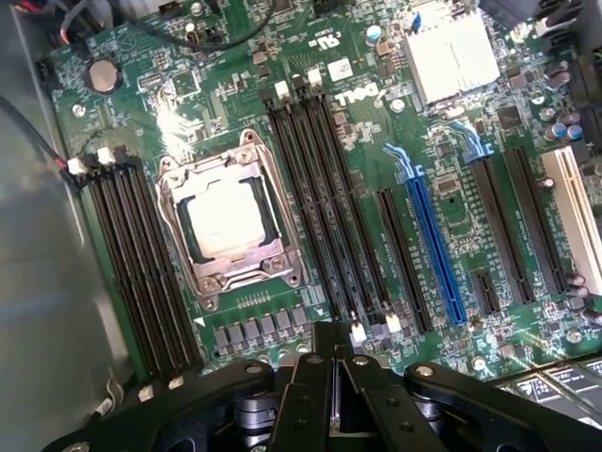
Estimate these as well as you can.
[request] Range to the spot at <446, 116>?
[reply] 224 millimeters
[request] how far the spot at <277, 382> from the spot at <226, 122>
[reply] 176 millimeters
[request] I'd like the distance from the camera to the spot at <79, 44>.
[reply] 231 millimeters
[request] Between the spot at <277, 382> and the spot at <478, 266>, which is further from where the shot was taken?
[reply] the spot at <478, 266>
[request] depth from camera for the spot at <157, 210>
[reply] 240 millimeters
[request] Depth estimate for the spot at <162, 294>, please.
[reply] 236 millimeters
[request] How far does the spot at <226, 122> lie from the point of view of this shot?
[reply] 235 millimeters
